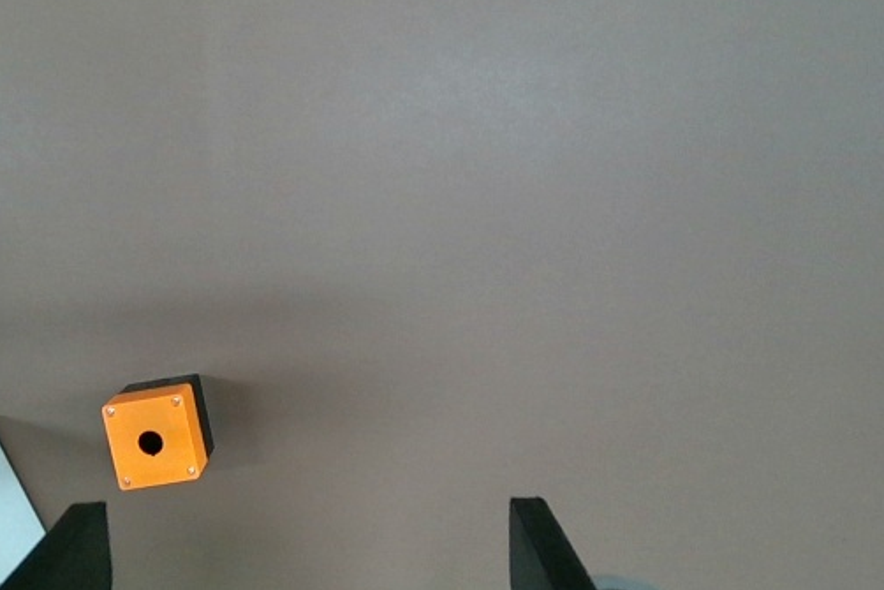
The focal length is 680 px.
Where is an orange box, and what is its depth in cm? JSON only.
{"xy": [157, 425], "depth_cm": 58.0}
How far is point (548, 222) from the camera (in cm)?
61.8
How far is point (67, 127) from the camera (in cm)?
61.5
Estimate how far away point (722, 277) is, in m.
0.622
